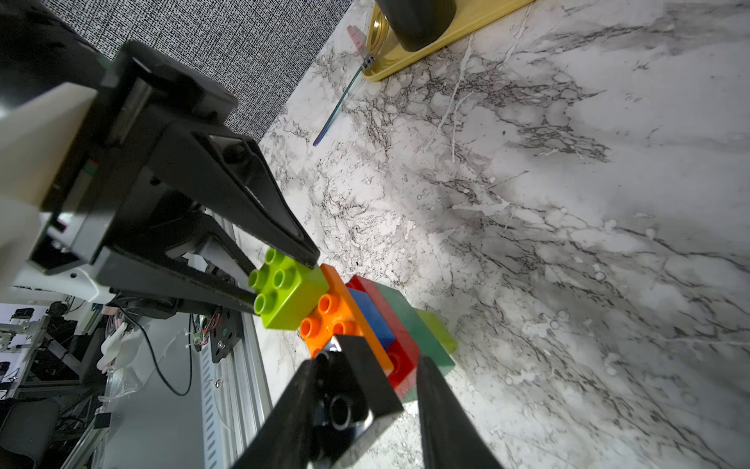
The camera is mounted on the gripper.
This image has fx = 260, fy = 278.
Seen from the camera, does the yellow tray at (397, 61) have to move closer or farther to get over to the lime square brick at (290, 287)?
closer
Would a finger opening of 8 cm be wide enough for the lime square brick at (290, 287)? Write 1 for yes and 0 for no.
1
To reach where the orange brick at (337, 316) sits, must the yellow tray at (397, 61) move closer to the camera or farther from the camera?
closer
